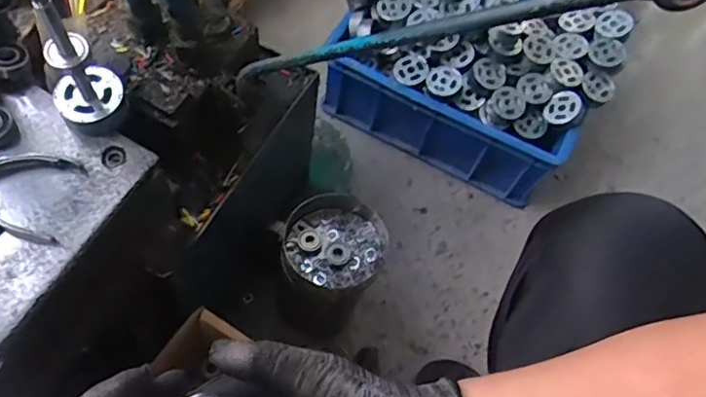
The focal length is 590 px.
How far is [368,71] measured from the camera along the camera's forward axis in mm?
946

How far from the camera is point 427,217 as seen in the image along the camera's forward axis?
1006 mm

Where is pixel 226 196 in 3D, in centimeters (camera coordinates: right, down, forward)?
(-14.6, -0.1, 67.3)

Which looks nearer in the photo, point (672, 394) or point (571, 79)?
point (672, 394)

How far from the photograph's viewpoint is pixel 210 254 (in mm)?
861

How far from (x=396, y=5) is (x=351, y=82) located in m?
0.134

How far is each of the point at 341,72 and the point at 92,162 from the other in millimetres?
555

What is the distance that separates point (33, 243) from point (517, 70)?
0.751m

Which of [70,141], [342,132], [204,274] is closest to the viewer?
[70,141]

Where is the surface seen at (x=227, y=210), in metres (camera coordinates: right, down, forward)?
(-0.186, 0.020, 0.862)

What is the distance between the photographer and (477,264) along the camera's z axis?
982mm

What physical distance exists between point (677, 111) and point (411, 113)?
60.7cm

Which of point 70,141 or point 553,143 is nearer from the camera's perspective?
point 70,141

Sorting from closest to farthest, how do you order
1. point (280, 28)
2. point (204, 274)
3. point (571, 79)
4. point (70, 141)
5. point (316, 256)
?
point (70, 141), point (316, 256), point (204, 274), point (571, 79), point (280, 28)

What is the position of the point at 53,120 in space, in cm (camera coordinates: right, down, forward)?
(-24.7, -6.3, 48.1)

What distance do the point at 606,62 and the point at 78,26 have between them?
0.742 m

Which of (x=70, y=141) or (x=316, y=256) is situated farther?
(x=316, y=256)

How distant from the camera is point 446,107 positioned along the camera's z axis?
919 mm

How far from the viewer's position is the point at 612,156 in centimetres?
114.6

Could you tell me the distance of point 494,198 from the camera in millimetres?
1028

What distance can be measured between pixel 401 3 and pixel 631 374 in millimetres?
728

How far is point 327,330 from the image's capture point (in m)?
0.870

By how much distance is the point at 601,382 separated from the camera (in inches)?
13.52
